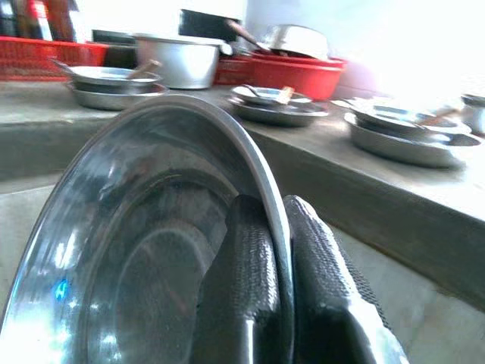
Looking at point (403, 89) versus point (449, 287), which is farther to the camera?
point (403, 89)

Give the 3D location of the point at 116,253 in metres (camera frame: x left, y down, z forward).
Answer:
(0.069, 0.041, 0.169)

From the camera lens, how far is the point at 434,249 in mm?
316

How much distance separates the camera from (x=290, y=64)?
788 mm

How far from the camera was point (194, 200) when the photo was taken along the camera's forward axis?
5.75 inches

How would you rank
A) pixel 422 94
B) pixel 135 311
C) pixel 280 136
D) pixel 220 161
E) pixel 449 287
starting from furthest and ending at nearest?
pixel 422 94, pixel 280 136, pixel 449 287, pixel 135 311, pixel 220 161

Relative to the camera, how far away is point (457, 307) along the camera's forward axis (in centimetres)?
33.0

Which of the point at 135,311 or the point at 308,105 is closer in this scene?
the point at 135,311

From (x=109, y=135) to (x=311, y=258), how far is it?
0.12m

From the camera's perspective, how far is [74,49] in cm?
71.4

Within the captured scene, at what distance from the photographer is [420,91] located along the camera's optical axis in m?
0.83

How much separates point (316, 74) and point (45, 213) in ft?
2.52

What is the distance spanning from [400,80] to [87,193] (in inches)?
36.10

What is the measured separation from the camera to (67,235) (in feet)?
0.55

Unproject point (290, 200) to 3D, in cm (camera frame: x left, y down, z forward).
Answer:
(-1.3, 0.6, 8.6)

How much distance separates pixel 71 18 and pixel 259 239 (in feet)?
2.78

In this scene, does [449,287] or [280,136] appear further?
[280,136]

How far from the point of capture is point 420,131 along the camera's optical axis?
39.0 cm

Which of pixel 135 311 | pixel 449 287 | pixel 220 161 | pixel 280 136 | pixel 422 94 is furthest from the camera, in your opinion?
pixel 422 94

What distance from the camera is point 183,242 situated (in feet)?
0.48

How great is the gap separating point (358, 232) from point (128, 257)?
0.978 feet

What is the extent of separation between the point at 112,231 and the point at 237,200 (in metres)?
0.12

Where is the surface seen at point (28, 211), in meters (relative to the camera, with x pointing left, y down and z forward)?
(0.309, 0.049, 0.445)
